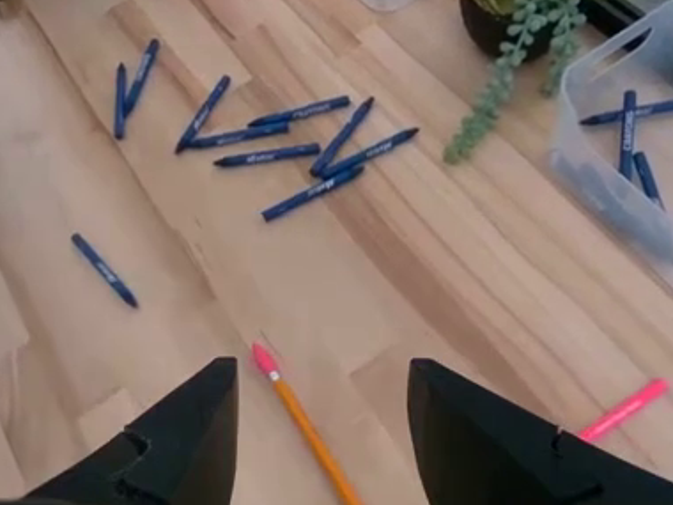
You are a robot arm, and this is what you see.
1. If I'm looking through this camera, how far away is the orange pencil at pixel (324,456)? I need it in meters.
0.366 m.
2. What's the camera's distance to point (87,162)? I need it in meters.
0.489 m.
3. If you measured from the camera, would point (565,296) or point (601,482) be closer?
Point (601,482).
4. farther from camera: point (348,436) than point (461,433)? Yes or no?
Yes.
5. Can you estimate how far the orange pencil at pixel (324,456) is from point (87,162)? I need it in meters.
0.323 m.
6. What's the camera depth reading for point (211,64)? I need it in meters.
0.528 m.
